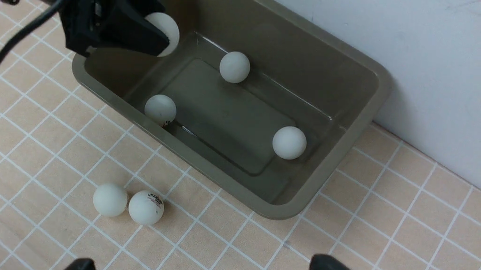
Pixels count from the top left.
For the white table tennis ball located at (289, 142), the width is 4.0 centimetres.
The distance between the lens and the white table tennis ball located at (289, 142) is 51.1 centimetres.
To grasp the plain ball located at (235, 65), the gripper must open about 4.0 centimetres.
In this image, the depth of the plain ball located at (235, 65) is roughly 55.1 centimetres.
